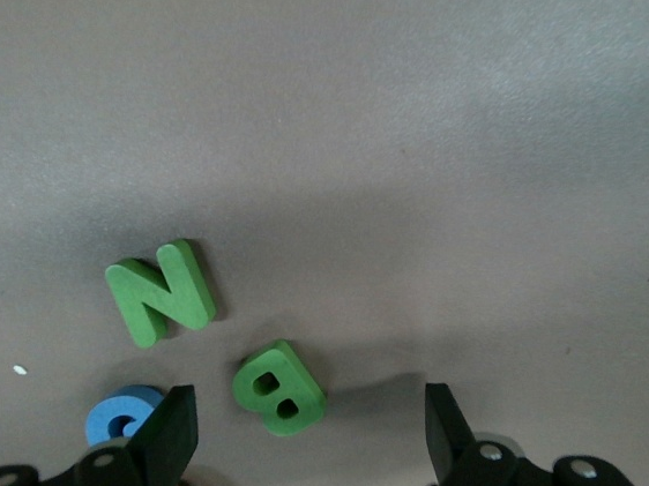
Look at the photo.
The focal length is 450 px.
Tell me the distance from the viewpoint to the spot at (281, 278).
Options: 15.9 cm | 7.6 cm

15.9 cm

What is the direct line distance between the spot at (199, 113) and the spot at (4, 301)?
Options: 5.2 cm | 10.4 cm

10.4 cm

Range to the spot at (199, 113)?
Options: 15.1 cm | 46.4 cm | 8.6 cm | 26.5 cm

15.1 cm

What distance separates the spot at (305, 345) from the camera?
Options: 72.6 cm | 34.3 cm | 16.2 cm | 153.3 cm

16.2 cm

